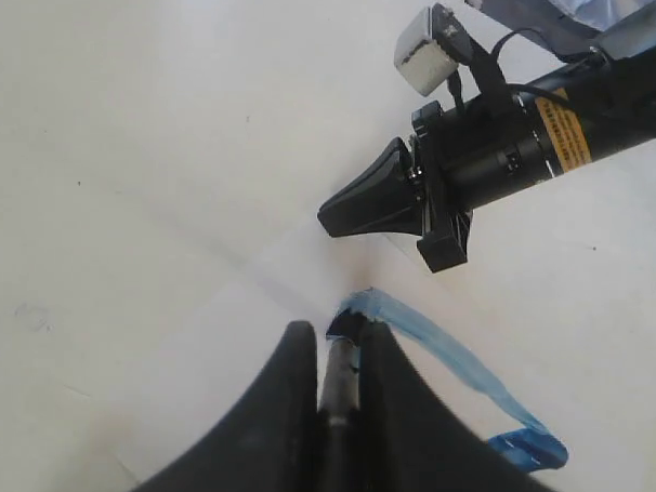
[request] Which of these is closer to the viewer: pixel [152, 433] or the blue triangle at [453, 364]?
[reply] pixel [152, 433]
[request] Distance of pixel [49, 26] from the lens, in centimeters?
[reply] 38.0 cm
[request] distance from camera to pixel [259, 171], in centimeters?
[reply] 37.5 cm
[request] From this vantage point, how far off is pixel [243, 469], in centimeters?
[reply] 6.7 cm
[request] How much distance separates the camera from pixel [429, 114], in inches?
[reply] 11.5 in
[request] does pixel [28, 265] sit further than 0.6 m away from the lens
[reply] no
